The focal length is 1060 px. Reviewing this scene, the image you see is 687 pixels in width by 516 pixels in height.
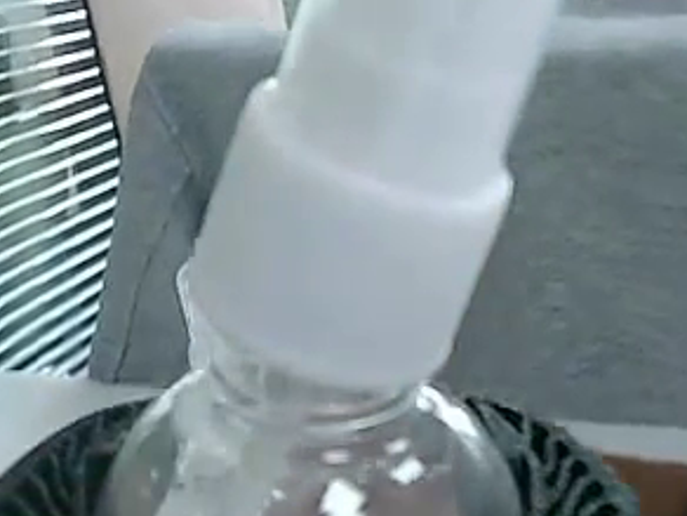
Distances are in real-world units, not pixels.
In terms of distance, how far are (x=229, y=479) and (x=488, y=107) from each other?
42mm

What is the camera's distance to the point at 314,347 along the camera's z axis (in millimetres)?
89

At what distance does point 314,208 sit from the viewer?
0.276 feet

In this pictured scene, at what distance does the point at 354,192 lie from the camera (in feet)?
0.273

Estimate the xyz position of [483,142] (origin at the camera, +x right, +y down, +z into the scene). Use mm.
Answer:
(11, -9, 84)

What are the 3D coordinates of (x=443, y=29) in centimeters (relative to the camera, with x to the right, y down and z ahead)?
(0.7, -1.7, 7.9)

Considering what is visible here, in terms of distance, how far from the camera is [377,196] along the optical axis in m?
0.083

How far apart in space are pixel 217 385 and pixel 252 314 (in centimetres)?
1.2

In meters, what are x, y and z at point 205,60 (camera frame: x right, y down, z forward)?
(-0.068, -0.097, 0.519)

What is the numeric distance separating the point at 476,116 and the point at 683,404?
0.420 m

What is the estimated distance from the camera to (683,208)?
426 millimetres

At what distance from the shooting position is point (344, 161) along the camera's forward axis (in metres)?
0.083

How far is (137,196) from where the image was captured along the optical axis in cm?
55.5

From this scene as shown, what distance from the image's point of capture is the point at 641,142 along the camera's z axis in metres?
0.419

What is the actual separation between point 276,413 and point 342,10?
0.119 feet

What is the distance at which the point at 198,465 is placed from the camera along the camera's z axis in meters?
0.100
